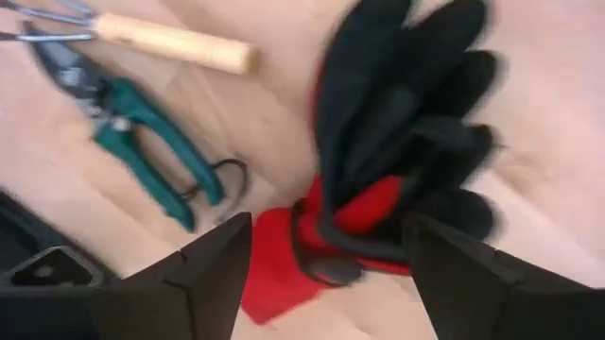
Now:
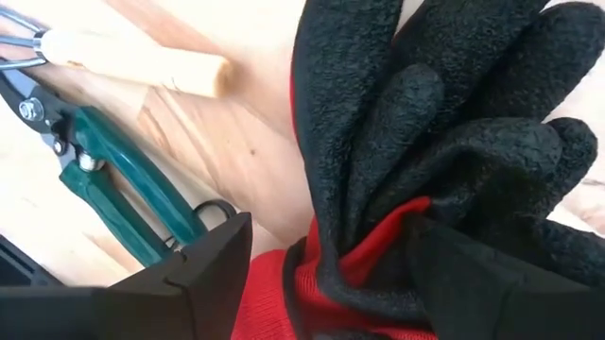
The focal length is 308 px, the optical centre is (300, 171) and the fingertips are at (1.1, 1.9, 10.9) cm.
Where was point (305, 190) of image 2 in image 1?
[308, 156]
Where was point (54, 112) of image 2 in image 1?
[97, 81]
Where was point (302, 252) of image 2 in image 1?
[303, 206]
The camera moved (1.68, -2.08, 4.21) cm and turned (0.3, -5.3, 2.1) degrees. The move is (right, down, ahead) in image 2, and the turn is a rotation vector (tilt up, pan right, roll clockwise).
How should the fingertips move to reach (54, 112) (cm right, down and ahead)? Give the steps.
Same point in image 1: (97, 81)
Lens distortion: small
Without the rotation = (97, 81) rotated by (-0.3, 5.3, -2.1) degrees = (133, 94)
Parallax in x = 133 − 54 = 79 px
Pixels from centre = 133 − 300 = -167 px
Depth = (focal length × move right − pixels from centre × move ahead) / parallax = (308 × 1.68 − (-167) × 4.21) / 79 = (517.44 − (-703.07)) / 79 = 1220.51 / 79 = 15.4 cm
Right of the camera ≈ -12.5 cm
Down from the camera ≈ -3.0 cm
From the fingertips = (right, down, depth) − fingertips = (-12.5, -3.0, 15.4) − (1.1, 1.9, 10.9) = (-13.6, -4.9, 4.5) cm
Would the fingertips close on that exact spot? no
